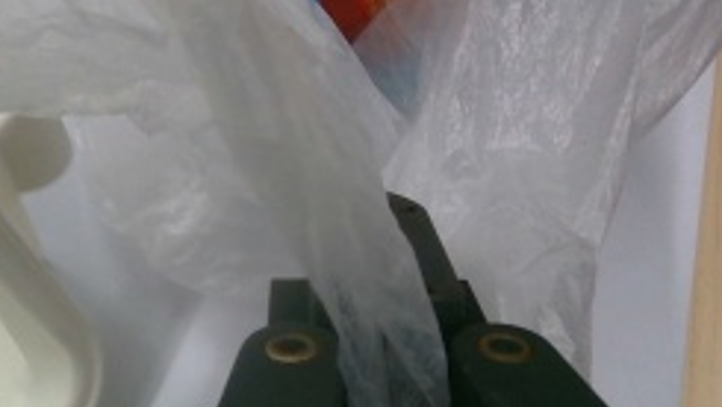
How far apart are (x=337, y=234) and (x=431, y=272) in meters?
0.02

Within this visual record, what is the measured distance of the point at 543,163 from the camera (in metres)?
0.15

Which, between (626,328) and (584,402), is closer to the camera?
(584,402)

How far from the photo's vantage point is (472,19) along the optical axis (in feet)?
0.52

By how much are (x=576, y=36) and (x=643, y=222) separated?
0.08m

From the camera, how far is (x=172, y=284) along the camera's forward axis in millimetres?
179

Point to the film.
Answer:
(369, 337)

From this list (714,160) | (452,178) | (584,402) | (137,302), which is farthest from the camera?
(714,160)

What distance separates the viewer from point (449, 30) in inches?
6.24

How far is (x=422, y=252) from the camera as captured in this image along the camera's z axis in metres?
0.09

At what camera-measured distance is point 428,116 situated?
6.07 inches

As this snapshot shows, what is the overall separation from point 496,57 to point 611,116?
32mm

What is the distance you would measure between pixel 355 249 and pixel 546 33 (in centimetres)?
10.1

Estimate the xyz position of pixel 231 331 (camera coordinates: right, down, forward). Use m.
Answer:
(-0.036, 0.035, 0.174)

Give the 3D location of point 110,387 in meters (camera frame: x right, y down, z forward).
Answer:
(-0.066, 0.049, 0.162)

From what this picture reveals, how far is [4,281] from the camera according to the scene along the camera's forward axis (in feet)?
0.37

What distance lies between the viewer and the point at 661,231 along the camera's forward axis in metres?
0.21

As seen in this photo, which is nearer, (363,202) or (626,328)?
(363,202)
